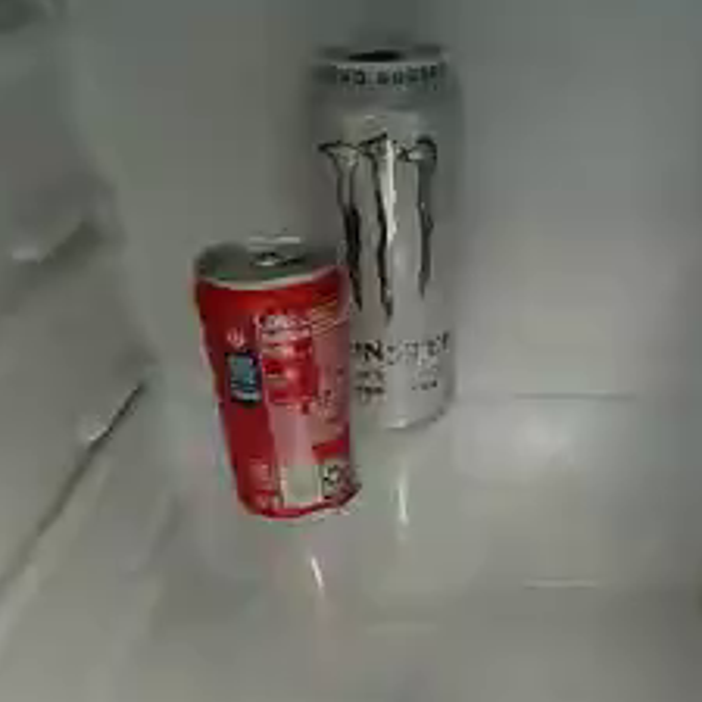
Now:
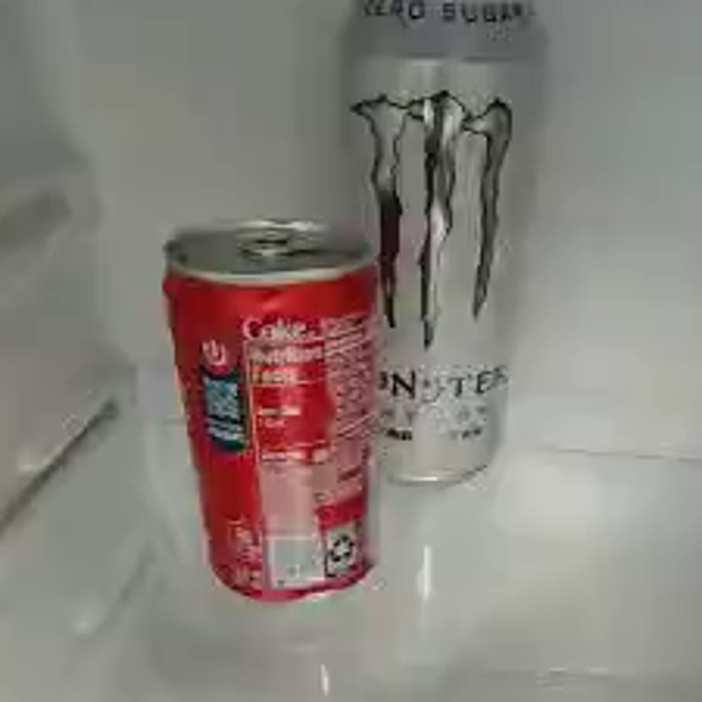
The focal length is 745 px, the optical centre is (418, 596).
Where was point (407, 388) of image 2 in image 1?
[376, 354]
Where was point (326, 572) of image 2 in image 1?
[324, 494]
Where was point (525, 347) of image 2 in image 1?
[466, 317]
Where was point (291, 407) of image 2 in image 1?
[291, 373]
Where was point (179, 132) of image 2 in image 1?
[183, 164]
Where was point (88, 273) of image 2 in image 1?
[118, 279]
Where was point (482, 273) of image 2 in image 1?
[425, 265]
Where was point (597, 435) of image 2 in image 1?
[534, 382]
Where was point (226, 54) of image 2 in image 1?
[216, 102]
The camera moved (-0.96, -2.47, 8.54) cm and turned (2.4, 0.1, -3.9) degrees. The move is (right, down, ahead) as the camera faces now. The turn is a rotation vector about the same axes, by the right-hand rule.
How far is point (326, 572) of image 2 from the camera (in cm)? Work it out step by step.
In image 1: (324, 494)
Lens distortion: small
Corrected for the turn = (324, 494) rotated by (-2.4, -0.1, 3.9) degrees = (329, 519)
Shift in y = 519 - 572 = -53 px
Pixels from centre = 519 - 596 = -77 px
Depth = (focal length · move down - pixels from centre · move ahead) / shift = (745 · (-2.47) - (-77) · 8.54) / (-53) = (-1840.15 - (-657.58)) / (-53) = -1182.57 / (-53) = 22.3 cm
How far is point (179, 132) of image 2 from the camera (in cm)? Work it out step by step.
In image 1: (183, 164)
Lens distortion: small
Corrected for the turn = (183, 164) rotated by (-2.4, -0.1, 3.9) degrees = (215, 190)
Shift in y = 190 - 132 = 58 px
Pixels from centre = 190 - 596 = -406 px
Depth = (focal length · move down - pixels from centre · move ahead) / shift = (745 · (-2.47) - (-406) · 8.54) / 58 = (-1840.15 - (-3467.24)) / 58 = 1627.09 / 58 = 28.1 cm
